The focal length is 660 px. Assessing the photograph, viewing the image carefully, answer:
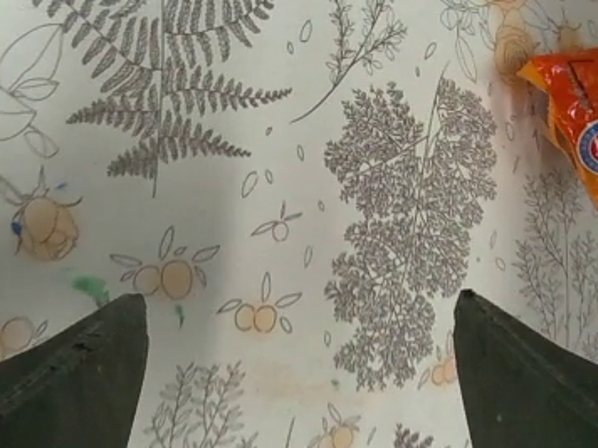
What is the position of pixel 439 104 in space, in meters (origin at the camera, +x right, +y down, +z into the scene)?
(0.058, -0.049, 0.273)

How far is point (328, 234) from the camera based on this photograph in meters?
0.25

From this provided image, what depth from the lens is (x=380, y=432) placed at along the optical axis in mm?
266

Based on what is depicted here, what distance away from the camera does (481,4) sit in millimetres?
283

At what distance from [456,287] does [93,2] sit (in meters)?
0.18

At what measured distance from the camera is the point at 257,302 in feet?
0.77

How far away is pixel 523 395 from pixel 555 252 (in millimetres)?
230

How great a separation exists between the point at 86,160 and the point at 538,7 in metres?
0.22

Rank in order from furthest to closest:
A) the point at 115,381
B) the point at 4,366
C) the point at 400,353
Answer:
the point at 400,353
the point at 115,381
the point at 4,366

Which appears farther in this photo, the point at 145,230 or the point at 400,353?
the point at 400,353

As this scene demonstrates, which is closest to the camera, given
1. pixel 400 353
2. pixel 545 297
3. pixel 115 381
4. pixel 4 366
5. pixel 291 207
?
pixel 4 366

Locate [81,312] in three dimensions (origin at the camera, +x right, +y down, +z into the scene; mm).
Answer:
(-67, 27, 203)

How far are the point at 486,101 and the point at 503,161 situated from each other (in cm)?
2.8

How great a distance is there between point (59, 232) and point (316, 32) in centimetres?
11.5

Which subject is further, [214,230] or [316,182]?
[316,182]

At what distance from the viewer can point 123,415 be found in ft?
0.43

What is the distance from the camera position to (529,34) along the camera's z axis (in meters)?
0.30

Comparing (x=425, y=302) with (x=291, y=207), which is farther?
(x=425, y=302)

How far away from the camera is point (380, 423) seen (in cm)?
26.6

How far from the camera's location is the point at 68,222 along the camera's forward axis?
20.0 centimetres

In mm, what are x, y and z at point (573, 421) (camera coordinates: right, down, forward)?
(35, 26, 84)

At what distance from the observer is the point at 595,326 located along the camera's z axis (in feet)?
1.10

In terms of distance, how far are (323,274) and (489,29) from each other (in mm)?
133
